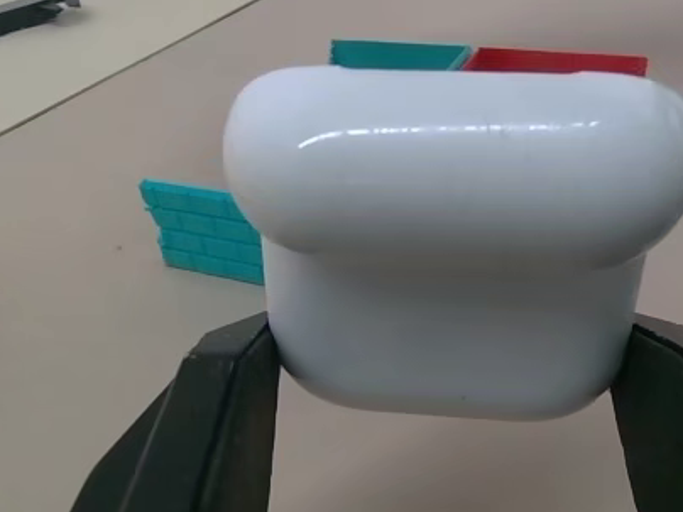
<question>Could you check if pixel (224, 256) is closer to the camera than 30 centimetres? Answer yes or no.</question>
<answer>yes</answer>
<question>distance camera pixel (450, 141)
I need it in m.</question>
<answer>0.07 metres</answer>
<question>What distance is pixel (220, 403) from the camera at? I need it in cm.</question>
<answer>7 centimetres</answer>
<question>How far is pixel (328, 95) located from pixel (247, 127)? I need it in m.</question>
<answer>0.01 metres</answer>
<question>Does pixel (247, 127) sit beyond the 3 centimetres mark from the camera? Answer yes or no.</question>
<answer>yes</answer>
